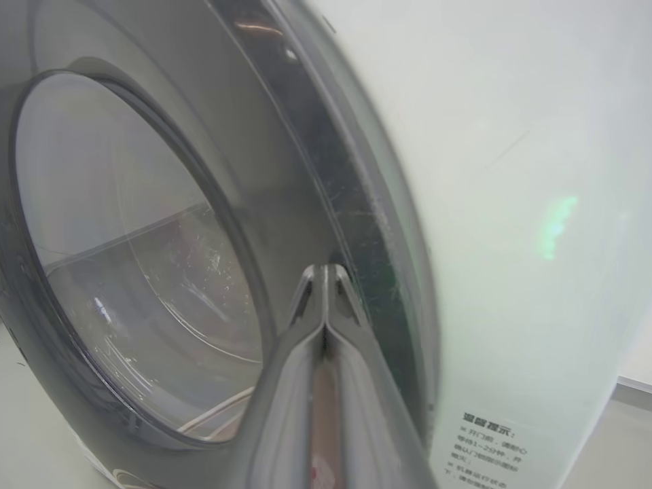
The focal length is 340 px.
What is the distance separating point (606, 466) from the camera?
0.523 m

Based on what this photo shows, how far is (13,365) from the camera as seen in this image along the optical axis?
712 mm

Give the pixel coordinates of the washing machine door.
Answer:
(150, 238)

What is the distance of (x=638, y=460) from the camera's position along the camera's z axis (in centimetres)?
53.1

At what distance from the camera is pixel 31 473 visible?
48.4cm

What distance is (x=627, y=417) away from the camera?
0.615m

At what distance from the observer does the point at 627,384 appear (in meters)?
0.680

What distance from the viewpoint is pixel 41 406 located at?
23.97 inches

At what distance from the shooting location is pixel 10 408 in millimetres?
602
